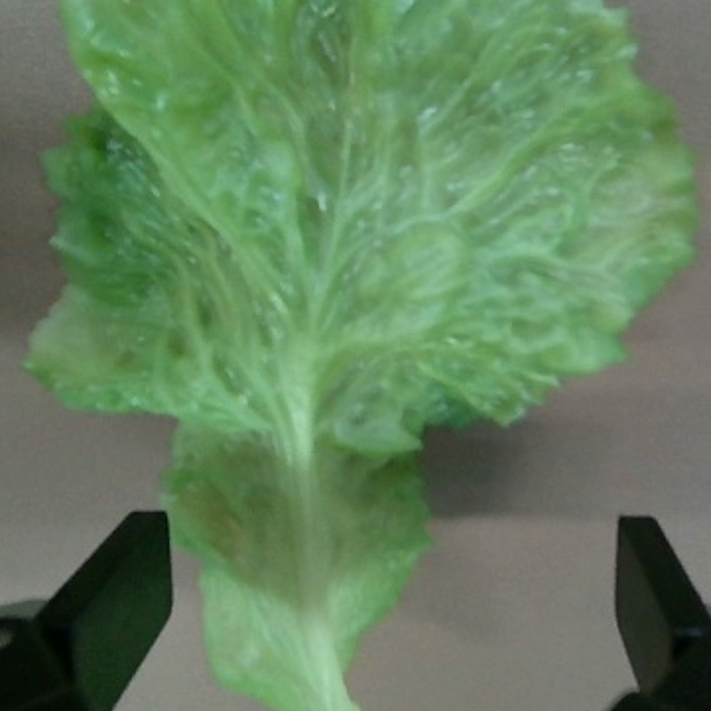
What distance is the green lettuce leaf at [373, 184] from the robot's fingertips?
7.8 cm

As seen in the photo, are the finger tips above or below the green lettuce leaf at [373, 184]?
below

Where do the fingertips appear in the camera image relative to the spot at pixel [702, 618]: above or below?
above

